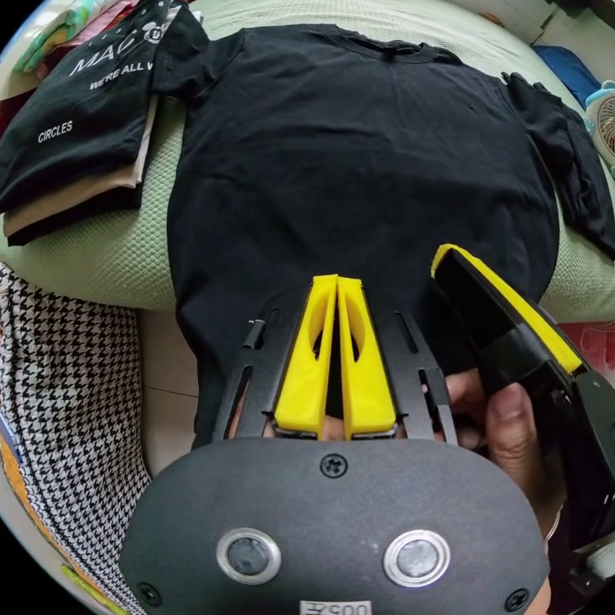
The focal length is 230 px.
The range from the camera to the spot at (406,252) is 21.7 cm.
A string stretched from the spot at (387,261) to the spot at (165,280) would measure 26.4 cm.
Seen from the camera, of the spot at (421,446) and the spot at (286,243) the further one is the spot at (286,243).
